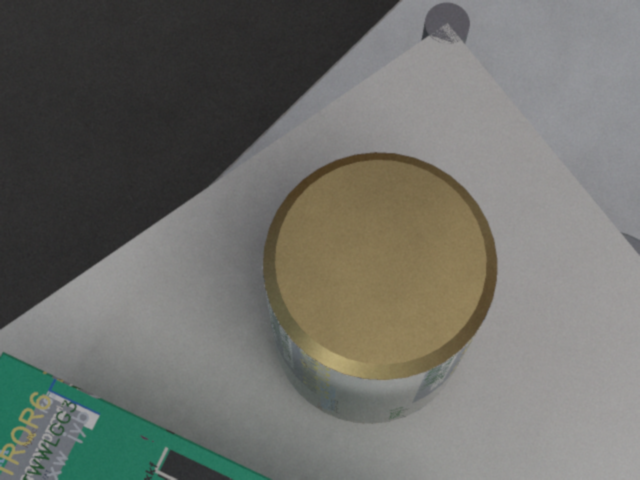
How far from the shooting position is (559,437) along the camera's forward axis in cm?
50.3

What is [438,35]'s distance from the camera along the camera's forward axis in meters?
0.548

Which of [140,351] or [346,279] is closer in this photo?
[346,279]

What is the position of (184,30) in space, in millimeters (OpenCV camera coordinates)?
(-185, -286, 1784)

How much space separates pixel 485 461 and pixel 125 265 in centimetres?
16.1

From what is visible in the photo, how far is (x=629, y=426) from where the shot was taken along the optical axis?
504 millimetres

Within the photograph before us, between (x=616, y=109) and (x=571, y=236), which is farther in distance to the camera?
(x=616, y=109)

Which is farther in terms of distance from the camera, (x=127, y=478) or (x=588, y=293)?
(x=588, y=293)

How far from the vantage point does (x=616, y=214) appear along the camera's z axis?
0.937 metres

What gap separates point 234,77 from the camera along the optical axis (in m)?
1.765

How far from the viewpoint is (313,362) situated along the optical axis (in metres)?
0.410

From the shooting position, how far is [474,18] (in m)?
0.978

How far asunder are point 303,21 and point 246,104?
0.470ft

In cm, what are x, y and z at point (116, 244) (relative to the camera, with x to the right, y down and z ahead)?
(-26.5, 0.6, 170.3)

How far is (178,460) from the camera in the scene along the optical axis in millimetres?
411

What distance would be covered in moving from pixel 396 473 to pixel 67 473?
14.1 cm

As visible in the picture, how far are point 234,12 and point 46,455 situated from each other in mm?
1431

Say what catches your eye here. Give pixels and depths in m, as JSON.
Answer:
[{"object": "can", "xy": [376, 284], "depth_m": 0.406}]
